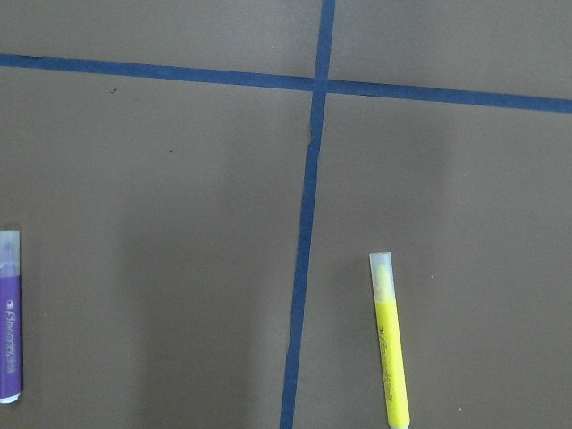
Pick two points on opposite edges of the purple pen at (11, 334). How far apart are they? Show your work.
Physical span ≈ 13.3 cm
Opposite edges: (11, 231), (11, 402)
Span in the image = 402 − 231 = 171 px
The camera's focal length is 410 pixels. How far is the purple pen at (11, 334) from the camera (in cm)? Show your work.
Depth = focal length × physical span ÷ span in the image = 410 × 13.3 ÷ 171 = 31.9 cm
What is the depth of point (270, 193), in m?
0.319
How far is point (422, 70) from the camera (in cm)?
31.5
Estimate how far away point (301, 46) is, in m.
0.318
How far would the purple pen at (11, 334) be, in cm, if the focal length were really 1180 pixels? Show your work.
Depth = focal length × physical span ÷ span in the image = 1180 × 13.3 ÷ 171 = 91.8 cm
